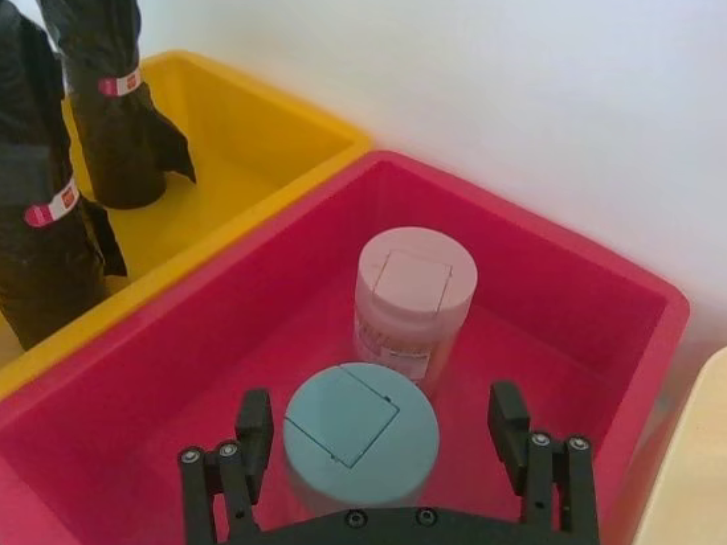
depth reading for the surface at (187, 70) (centimetres) = 36.5
distance the surface at (540, 12) to the blue-lidded jar at (362, 437) (centimetres) = 19.3
Euclidean distance the surface at (640, 398) to the surface at (187, 70) (centimetres) = 34.2
the blue-lidded jar at (362, 437) distance to camera (centimetres) = 15.9
the surface at (509, 266) depth estimate (centimetres) = 27.9
closest to lens, the surface at (725, 318) or the surface at (640, 398) = surface at (640, 398)
